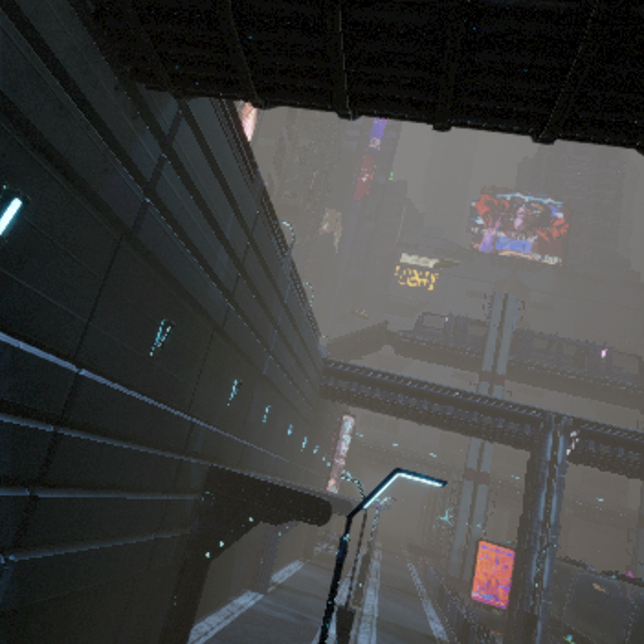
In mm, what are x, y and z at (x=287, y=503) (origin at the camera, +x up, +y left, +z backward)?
(-4925, 1045, -16602)

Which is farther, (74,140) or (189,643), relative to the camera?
(189,643)

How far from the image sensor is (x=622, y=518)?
77729mm

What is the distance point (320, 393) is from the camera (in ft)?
116

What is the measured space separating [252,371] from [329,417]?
23.9 m

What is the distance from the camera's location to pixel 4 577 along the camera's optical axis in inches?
333

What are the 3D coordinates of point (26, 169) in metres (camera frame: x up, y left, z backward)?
(1.96, 3.81, -7.07)

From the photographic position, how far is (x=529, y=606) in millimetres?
30939

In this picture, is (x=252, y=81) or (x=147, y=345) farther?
(x=147, y=345)

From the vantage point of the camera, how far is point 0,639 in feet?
29.6

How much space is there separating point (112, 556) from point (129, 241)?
6482mm

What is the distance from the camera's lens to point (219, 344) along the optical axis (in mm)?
16177

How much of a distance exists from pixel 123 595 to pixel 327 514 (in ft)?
18.2

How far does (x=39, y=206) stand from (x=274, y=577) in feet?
97.5

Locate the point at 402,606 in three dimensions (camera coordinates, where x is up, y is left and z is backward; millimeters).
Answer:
(-16573, -4512, -36828)

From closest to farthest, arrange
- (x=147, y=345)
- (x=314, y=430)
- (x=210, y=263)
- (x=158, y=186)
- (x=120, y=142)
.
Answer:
(x=120, y=142)
(x=158, y=186)
(x=147, y=345)
(x=210, y=263)
(x=314, y=430)

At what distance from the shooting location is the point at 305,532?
4568cm

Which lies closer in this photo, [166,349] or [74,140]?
[74,140]

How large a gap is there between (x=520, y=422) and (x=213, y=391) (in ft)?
72.6

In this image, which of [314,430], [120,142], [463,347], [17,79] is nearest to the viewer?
[17,79]

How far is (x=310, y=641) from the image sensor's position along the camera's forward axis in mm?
22305

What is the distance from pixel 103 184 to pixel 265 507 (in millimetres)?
10928

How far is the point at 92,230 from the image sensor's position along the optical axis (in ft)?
29.0
